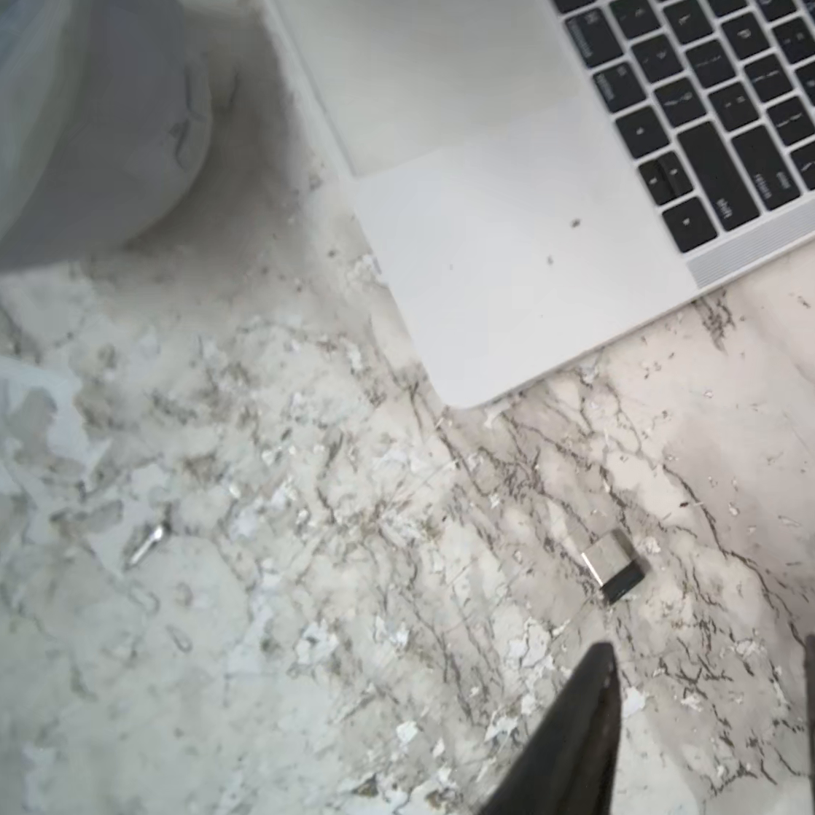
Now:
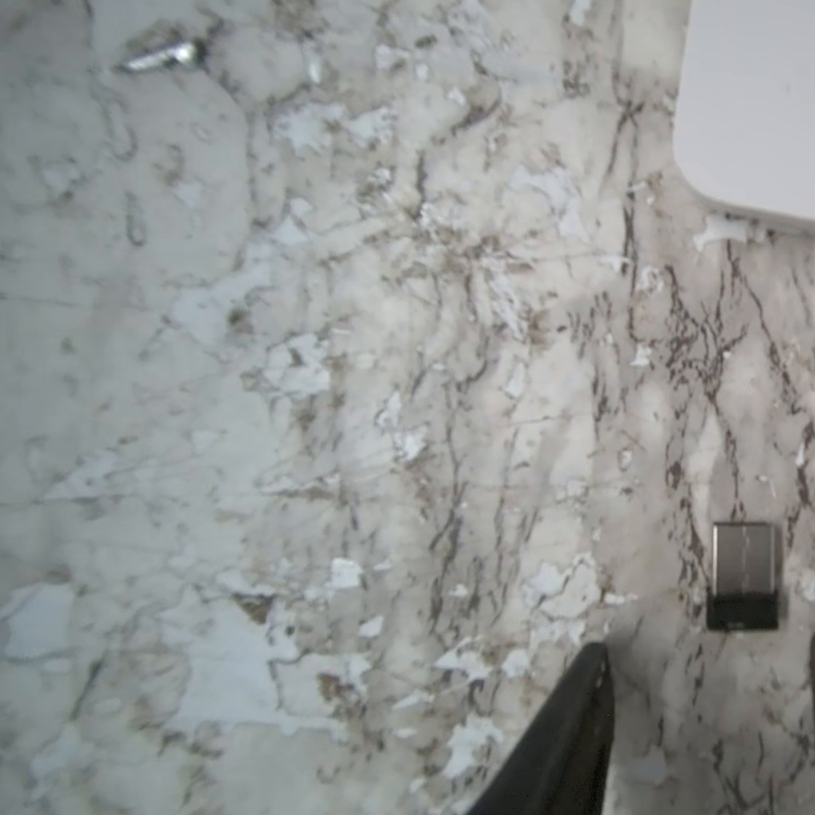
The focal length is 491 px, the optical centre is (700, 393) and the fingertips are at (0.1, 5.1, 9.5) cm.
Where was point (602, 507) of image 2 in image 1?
[522, 590]
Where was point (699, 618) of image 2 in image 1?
[607, 605]
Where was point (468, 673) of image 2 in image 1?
[506, 730]
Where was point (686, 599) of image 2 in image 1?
[594, 601]
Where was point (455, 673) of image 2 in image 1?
[499, 735]
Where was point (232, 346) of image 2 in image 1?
[273, 661]
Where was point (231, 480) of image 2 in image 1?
[313, 732]
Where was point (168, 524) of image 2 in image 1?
[292, 783]
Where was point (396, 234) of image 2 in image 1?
[328, 538]
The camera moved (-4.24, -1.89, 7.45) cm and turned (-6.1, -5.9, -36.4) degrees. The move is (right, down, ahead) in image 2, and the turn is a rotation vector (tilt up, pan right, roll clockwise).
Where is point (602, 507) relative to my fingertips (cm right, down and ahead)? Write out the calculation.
In image 1: (522, 590)
Lens distortion: small, but non-square pixels can throw off triangulation
Estimated depth ≈ 9.8 cm
Right of the camera ≈ -2.0 cm
Down from the camera ≈ 2.1 cm
Offset = (right, down, depth) − fingertips = (-2.0, 2.1, 9.8) − (0.1, 5.1, 9.5) = (-2.1, -3.0, 0.3) cm
Between the fingers? no
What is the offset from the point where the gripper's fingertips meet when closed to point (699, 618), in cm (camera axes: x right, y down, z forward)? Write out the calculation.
In image 1: (607, 605)
Lens distortion: small
Corrected for the turn = (607, 605) rotated by (6.1, 5.9, 36.4) degrees = (572, 470)
Disparity in y = 470 − 618 = -148 px
Pixels from centre = 470 − 393 = 77 px
Depth = (focal length × move down − pixels from centre × move ahead) / disparity = (491 × (-1.89) − 77 × 7.45) / (-148) = (-927.99 − 573.65) / (-148) = -1501.64 / (-148) = 10.1 cm
Right of the camera ≈ 0.0 cm
Down from the camera ≈ 4.3 cm
Offset = (right, down, depth) − fingertips = (0.0, 4.3, 10.1) − (0.1, 5.1, 9.5) = (-0.1, -0.8, 0.6) cm
Between the fingers? maybe
